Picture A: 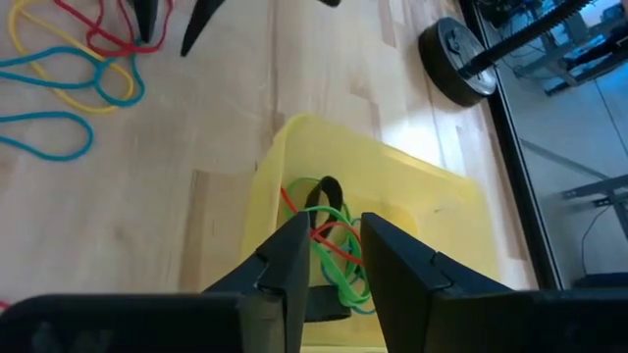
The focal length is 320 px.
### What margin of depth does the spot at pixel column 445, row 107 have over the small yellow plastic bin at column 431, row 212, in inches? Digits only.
4.6

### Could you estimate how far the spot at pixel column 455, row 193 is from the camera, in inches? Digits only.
10.5

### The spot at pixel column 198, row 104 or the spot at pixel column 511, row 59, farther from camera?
spot at pixel column 511, row 59

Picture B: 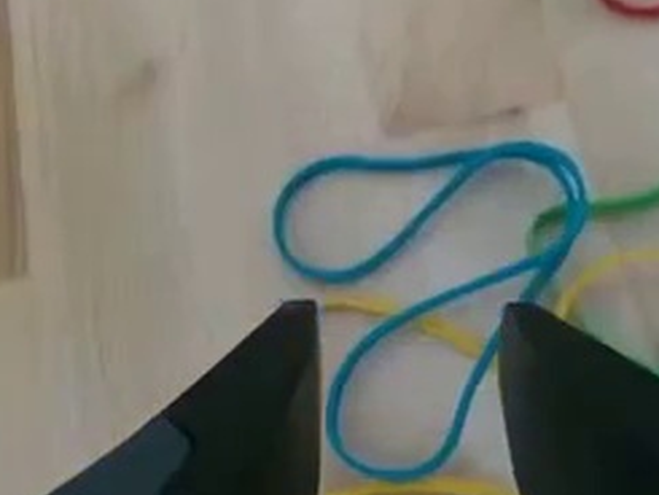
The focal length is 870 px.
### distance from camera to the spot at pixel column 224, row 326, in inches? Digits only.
7.6

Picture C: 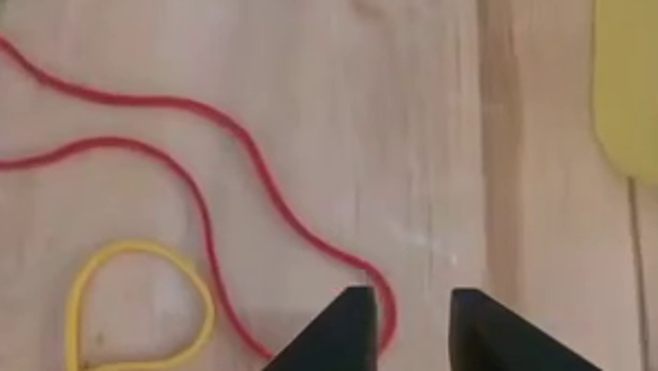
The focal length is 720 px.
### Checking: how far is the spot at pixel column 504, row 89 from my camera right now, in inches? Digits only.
8.1

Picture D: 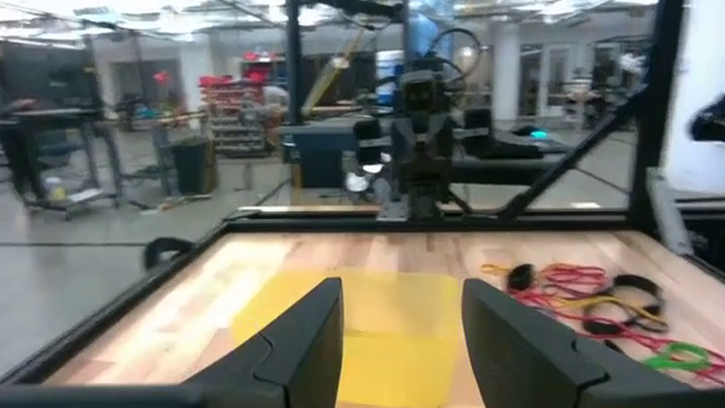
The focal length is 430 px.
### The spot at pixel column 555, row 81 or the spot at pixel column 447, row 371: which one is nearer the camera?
spot at pixel column 447, row 371

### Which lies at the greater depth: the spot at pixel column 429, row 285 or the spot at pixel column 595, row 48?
spot at pixel column 595, row 48

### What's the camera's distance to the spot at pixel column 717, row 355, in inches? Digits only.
14.3

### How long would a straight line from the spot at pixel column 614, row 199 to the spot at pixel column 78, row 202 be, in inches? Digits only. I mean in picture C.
5.7

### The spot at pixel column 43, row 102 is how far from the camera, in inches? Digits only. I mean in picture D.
136.9

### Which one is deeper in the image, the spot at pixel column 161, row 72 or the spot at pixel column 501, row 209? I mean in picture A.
spot at pixel column 501, row 209

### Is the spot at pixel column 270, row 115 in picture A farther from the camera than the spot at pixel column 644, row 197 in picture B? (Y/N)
Y

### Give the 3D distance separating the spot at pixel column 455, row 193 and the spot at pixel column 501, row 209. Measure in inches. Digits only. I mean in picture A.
6.8

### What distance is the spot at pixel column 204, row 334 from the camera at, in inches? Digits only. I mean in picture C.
7.1

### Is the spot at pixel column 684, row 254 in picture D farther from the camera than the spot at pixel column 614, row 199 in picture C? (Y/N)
Y

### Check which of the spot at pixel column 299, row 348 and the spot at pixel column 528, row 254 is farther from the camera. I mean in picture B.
spot at pixel column 528, row 254

